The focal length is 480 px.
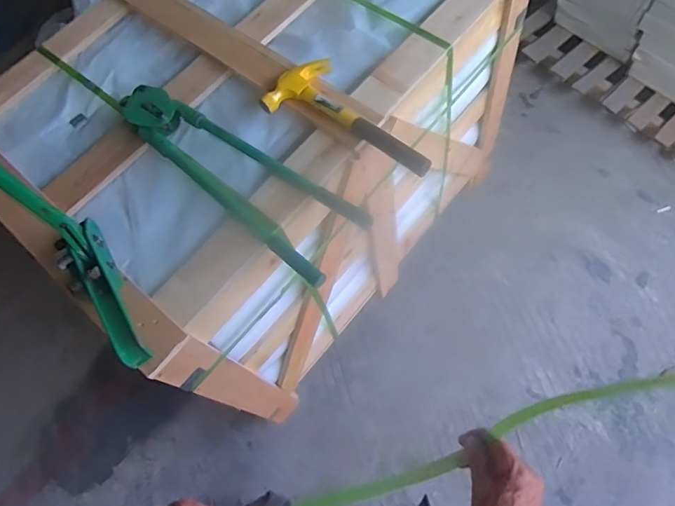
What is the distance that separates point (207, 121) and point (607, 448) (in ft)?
4.281

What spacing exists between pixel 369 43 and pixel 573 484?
1239mm

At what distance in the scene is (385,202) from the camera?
42.46 inches

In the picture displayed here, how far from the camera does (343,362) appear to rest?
4.961ft

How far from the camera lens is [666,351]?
54.29 inches

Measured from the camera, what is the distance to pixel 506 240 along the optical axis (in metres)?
1.590

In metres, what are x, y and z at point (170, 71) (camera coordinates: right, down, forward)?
(-0.348, -0.379, 1.024)

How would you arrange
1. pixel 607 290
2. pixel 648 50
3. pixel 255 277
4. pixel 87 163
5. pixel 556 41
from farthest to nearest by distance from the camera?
pixel 556 41 > pixel 648 50 > pixel 607 290 > pixel 87 163 > pixel 255 277

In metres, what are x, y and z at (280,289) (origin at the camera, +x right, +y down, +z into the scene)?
(-0.106, 0.068, 0.896)

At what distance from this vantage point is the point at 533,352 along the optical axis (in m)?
1.401

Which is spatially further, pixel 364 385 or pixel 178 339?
pixel 364 385

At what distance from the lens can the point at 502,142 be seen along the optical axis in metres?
1.798

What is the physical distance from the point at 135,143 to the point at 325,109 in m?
0.375

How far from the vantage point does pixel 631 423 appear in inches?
51.10

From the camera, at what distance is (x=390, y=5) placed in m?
0.991

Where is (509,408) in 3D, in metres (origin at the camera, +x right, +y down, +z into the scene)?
(0.493, 0.446, 1.369)

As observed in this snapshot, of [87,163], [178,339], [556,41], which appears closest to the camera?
[178,339]

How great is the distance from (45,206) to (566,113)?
1.720 m

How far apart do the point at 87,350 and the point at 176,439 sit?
0.427m

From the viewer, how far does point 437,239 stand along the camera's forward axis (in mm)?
1609

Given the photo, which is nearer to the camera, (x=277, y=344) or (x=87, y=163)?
(x=87, y=163)

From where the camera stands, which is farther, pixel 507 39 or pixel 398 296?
pixel 398 296

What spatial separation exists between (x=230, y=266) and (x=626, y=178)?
4.790 ft
